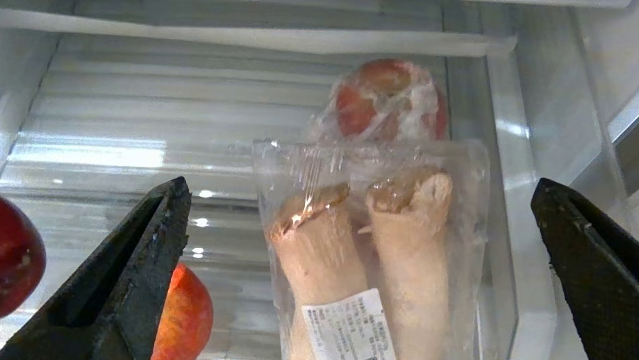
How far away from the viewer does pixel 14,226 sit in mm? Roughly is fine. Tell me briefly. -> 259 millimeters or so.
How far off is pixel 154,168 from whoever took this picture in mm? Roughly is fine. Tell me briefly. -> It's roughly 387 millimeters from the lens.
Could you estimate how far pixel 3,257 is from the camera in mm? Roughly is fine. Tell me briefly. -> I'd say 250 millimeters.
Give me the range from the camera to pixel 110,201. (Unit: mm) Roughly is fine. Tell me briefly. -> About 393 millimeters from the camera.
